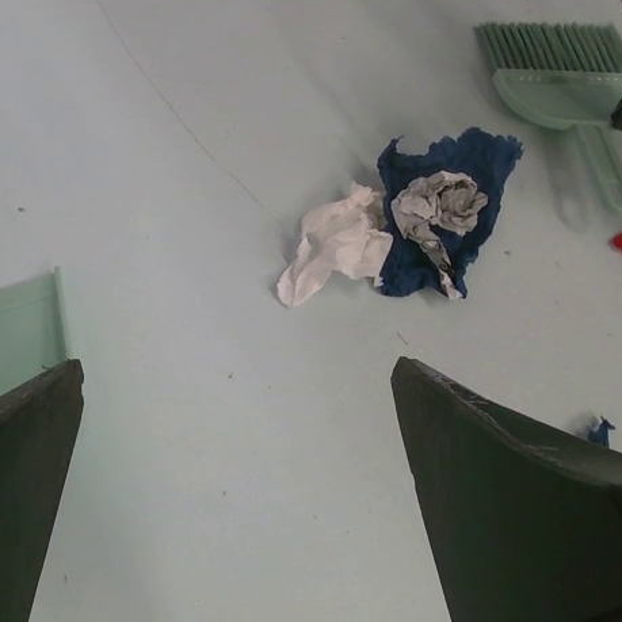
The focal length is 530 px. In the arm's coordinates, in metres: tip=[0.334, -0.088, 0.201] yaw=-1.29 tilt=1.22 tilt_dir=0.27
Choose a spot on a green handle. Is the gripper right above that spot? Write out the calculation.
Green handle: at (600, 160)
Where the gripper would land: (233, 431)
Offset right in the image: about 0.283 m
Offset up in the image: about 0.201 m
Image right, in the arm's axes = (cos(yaw), sin(yaw)) = (cos(-1.29), sin(-1.29)) = (0.277, -0.961)
Image up, in the arm's axes = (-sin(yaw), cos(yaw)) = (0.961, 0.277)
Move = offset right * image right + offset up * image up = 0.283 * (0.277, -0.961) + 0.201 * (0.961, 0.277) = (0.272, -0.216) m
Target = tip + move = (0.334, -0.088) + (0.272, -0.216) = (0.606, -0.304) m
Length of the move = sqrt(0.272^2 + (-0.216)^2) = 0.347 m
Lined up (within 0.02 m)? 0.347 >= 0.02, so no
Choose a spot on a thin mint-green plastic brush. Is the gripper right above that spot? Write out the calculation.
Thin mint-green plastic brush: at (561, 76)
Where the gripper would land: (233, 431)
Offset right in the image: about 0.266 m
Offset up in the image: about 0.278 m
Image right, in the arm's axes = (cos(yaw), sin(yaw)) = (cos(-1.29), sin(-1.29)) = (0.277, -0.961)
Image up, in the arm's axes = (-sin(yaw), cos(yaw)) = (0.961, 0.277)
Move = offset right * image right + offset up * image up = 0.266 * (0.277, -0.961) + 0.278 * (0.961, 0.277) = (0.341, -0.179) m
Target = tip + move = (0.334, -0.088) + (0.341, -0.179) = (0.675, -0.267) m
Length of the move = sqrt(0.341^2 + (-0.179)^2) = 0.385 m
Lined up (within 0.02 m)? 0.385 >= 0.02, so no
